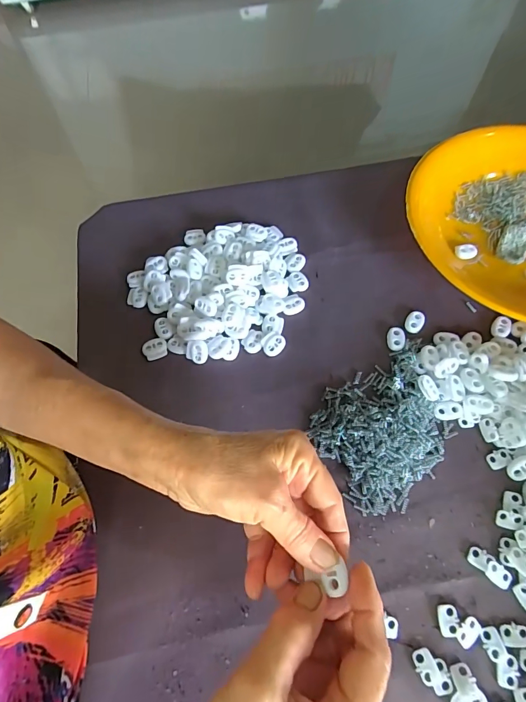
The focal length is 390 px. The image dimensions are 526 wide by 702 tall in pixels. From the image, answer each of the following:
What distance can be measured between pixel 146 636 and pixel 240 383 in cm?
19.3

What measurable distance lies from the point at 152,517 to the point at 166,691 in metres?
0.11

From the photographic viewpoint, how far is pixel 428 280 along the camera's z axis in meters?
0.38

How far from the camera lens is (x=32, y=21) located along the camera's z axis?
1.81m

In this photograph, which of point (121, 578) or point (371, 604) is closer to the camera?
point (371, 604)

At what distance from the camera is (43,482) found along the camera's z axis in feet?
0.89

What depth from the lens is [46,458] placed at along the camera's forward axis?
284 mm

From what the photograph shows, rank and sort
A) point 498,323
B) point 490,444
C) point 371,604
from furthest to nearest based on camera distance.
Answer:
1. point 498,323
2. point 490,444
3. point 371,604

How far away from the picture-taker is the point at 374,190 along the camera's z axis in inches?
16.57

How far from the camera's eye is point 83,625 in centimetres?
25.5

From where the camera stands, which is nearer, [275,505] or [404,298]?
[275,505]

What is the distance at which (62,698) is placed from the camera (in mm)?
235

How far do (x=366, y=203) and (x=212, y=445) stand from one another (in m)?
0.33

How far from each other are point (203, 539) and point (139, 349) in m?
0.17

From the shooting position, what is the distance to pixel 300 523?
20.6cm

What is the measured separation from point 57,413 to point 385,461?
0.759 feet

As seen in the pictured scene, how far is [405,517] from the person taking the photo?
0.29 m

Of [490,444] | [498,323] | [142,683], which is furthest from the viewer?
[498,323]

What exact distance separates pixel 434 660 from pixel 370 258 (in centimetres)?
32.9

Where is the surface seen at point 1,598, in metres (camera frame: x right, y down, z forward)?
(-0.132, 0.125, 0.198)

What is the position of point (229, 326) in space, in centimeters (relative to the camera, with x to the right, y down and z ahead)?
(-3.0, -2.2, 34.9)

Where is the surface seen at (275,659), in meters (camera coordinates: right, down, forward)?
(0.005, 0.141, 0.179)

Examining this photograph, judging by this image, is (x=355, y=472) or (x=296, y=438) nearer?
(x=296, y=438)
